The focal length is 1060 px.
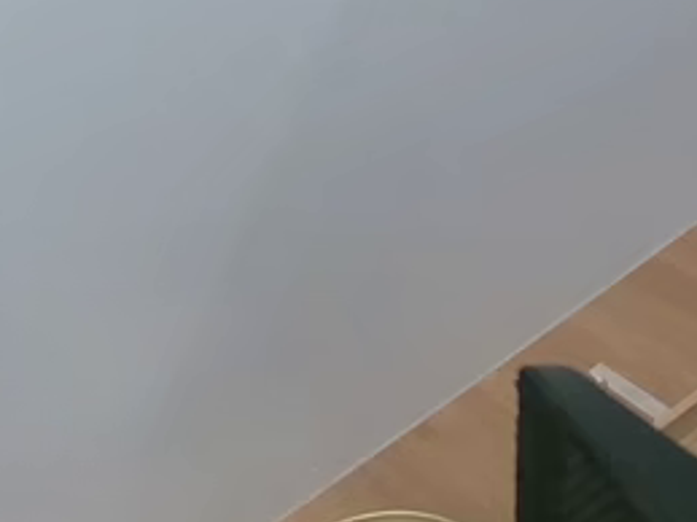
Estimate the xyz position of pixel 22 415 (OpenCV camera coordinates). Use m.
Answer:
(-0.189, 0.089, 0.618)

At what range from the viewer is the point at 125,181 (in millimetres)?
591

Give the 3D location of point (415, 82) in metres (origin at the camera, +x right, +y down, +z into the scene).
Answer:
(0.042, -0.112, 0.649)

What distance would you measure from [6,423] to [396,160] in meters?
0.281

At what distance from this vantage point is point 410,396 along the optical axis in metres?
0.733

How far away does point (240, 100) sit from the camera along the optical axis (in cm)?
60.3

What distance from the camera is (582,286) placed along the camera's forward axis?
76.4cm

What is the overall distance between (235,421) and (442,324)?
154 mm

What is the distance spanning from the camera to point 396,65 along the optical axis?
0.639 m

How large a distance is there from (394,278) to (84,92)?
0.240 metres

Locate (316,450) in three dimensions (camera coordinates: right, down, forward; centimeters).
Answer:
(-2.2, 12.4, 71.5)

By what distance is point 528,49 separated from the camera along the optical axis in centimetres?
67.5

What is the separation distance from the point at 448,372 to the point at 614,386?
0.372 ft

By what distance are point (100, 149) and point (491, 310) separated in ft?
0.983

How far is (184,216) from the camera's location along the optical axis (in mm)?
615

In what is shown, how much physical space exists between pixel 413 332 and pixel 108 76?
0.273 meters

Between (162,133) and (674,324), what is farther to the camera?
(674,324)

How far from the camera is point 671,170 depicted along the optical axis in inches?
30.05

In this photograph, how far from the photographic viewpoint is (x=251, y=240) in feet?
2.101
